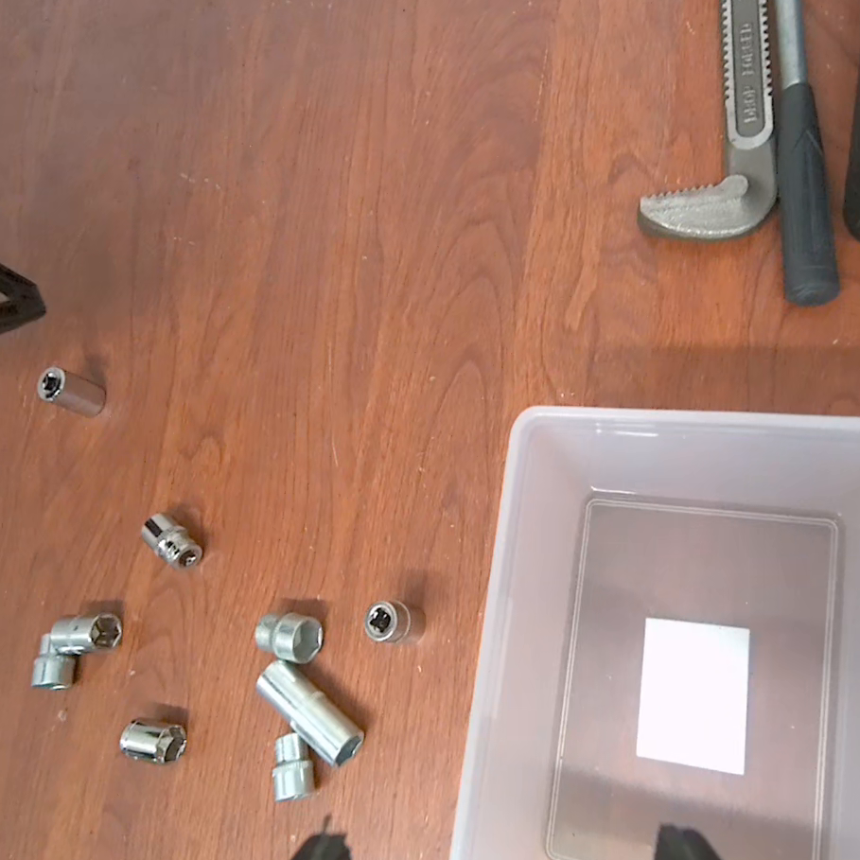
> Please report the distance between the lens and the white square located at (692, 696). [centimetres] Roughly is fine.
22 cm, roughly.
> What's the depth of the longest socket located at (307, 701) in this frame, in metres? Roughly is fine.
Around 0.26 m.
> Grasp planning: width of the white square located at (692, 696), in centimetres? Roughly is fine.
It's about 4 cm across.
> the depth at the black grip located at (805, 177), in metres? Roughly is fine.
About 0.24 m from the camera.
